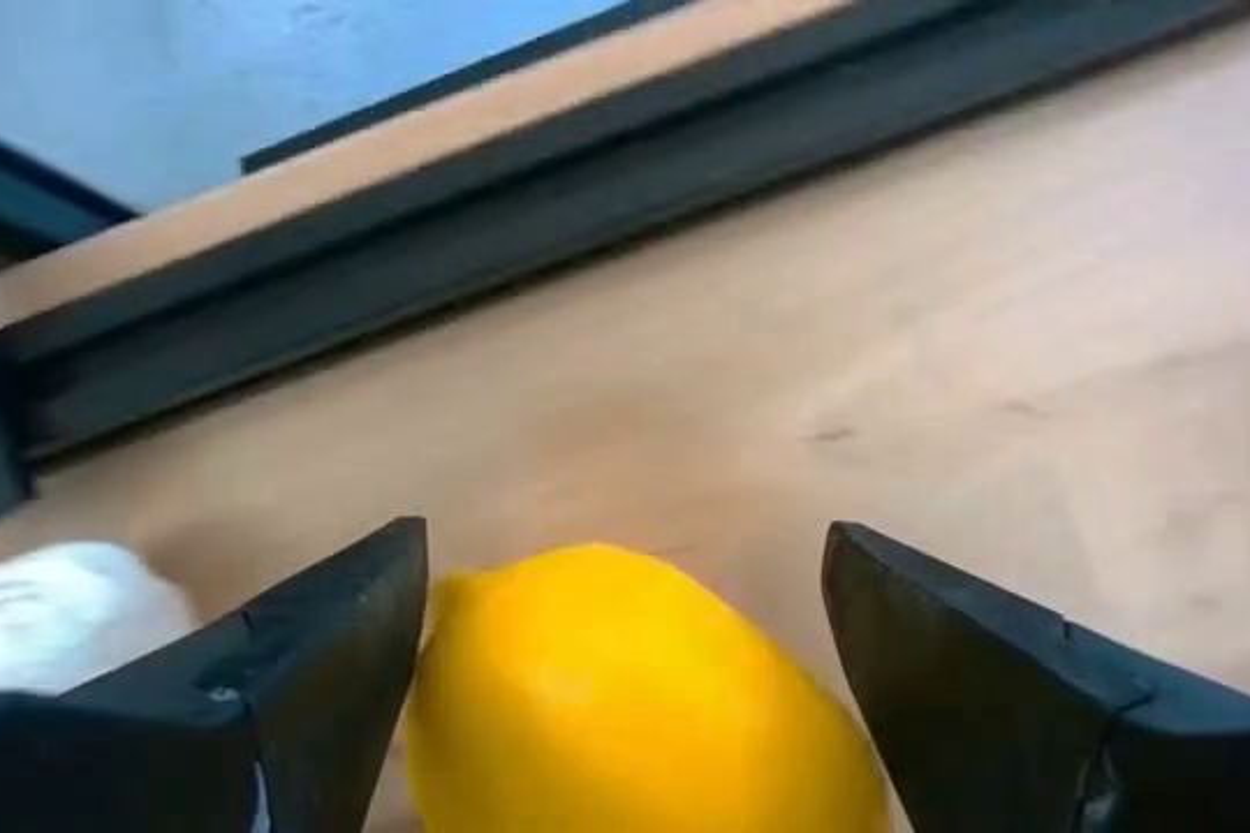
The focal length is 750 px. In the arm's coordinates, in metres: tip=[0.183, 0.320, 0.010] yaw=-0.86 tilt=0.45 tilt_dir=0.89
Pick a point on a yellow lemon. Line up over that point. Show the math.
Yellow lemon: at (614, 713)
Spot straight below the gripper: (631, 554)
Gap right in the picture ≈ -0.002 m
Gap up in the picture ≈ -0.016 m
Picture right, in the arm's axes = (cos(yaw), sin(yaw)) = (cos(-0.86), sin(-0.86)) = (0.652, -0.758)
Picture up, in the arm's axes = (-sin(yaw), cos(yaw)) = (0.758, 0.652)
Move = gap right * picture right + gap up * picture up = -0.002 * (0.652, -0.758) + (-0.016) * (0.758, 0.652) = (-0.013, -0.009) m
New position = tip + move = (0.183, 0.320) + (-0.013, -0.009) = (0.170, 0.311) m
Length of the move = sqrt((-0.013)^2 + (-0.009)^2) = 0.016 m
Already lined up (within 0.02 m)? 0.016 < 0.02, so yes
